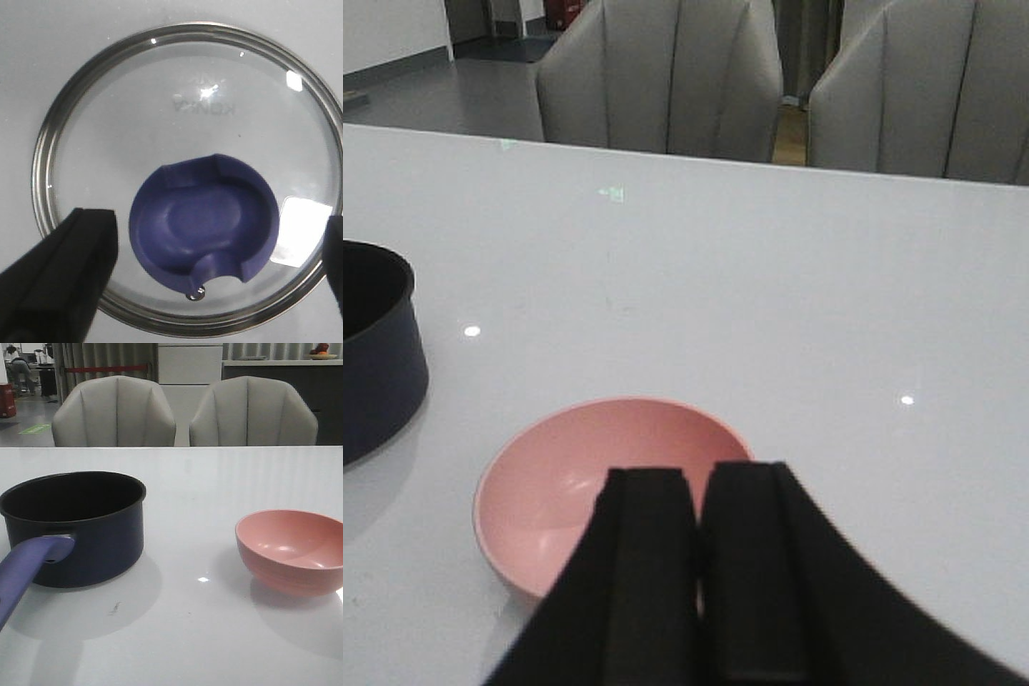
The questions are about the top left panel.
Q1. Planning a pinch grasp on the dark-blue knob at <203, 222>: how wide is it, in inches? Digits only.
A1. 2.4

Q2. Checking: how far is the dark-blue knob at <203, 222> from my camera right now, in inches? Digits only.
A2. 5.9

